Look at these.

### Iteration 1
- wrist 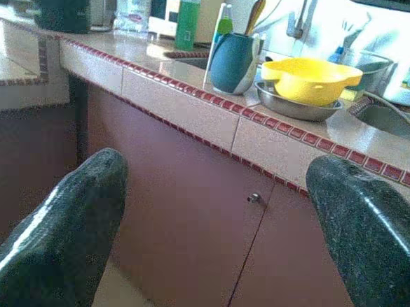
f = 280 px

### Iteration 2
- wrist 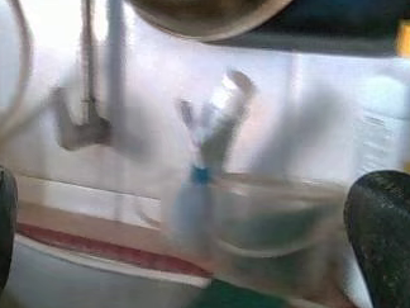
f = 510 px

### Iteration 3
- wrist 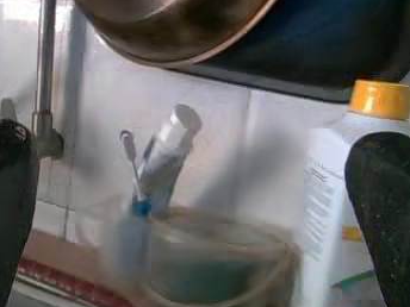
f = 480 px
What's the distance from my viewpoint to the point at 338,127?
14.0 inches.

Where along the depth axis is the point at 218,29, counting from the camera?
15.3 inches.

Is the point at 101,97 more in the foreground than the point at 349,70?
No.

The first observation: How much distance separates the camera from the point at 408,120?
26.9 inches.

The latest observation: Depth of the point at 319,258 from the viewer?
14.0 inches.

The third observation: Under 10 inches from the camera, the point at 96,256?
No.

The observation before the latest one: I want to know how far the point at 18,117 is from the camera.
25.0 inches.

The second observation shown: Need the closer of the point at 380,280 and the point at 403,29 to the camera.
The point at 380,280.

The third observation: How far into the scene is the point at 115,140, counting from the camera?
20.0 inches.

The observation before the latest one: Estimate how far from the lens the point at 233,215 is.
17.0 inches.

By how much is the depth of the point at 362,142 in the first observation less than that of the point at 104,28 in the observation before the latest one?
7.2 inches.

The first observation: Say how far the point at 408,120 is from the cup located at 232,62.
19.6 inches.

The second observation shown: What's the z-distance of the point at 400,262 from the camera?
3.4 inches.

